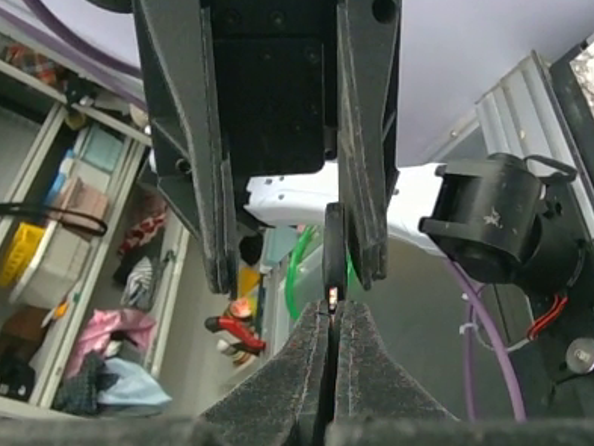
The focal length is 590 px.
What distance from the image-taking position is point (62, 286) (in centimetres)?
213.8

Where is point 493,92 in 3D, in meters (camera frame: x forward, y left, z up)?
(0.705, -0.240, 0.159)

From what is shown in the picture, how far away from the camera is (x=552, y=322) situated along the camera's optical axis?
0.479 meters

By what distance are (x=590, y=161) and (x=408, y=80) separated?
0.854ft

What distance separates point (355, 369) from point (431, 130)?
0.714 meters

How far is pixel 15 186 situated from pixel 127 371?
0.807 meters

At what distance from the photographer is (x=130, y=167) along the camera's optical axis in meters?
2.628

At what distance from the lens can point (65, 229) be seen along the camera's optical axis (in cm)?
224.6

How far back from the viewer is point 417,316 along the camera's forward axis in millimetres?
643

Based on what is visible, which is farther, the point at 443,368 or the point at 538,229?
the point at 443,368

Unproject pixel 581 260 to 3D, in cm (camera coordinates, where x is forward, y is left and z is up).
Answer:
(47.4, -23.9, -3.2)

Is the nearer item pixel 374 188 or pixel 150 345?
pixel 374 188

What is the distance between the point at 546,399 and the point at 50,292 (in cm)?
197.8

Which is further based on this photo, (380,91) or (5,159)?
(5,159)

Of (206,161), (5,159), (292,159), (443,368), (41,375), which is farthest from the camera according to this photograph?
(5,159)

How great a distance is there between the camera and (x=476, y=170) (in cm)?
43.3

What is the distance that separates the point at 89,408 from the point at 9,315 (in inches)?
18.85

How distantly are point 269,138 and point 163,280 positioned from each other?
7.331ft

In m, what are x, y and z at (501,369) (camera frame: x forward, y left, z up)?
(0.510, -0.182, -0.131)

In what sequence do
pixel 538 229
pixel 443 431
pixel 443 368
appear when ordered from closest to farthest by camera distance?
1. pixel 443 431
2. pixel 538 229
3. pixel 443 368

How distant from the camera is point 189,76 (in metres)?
0.163

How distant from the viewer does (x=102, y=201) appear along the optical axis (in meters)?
2.425

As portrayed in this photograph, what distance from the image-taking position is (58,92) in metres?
2.415
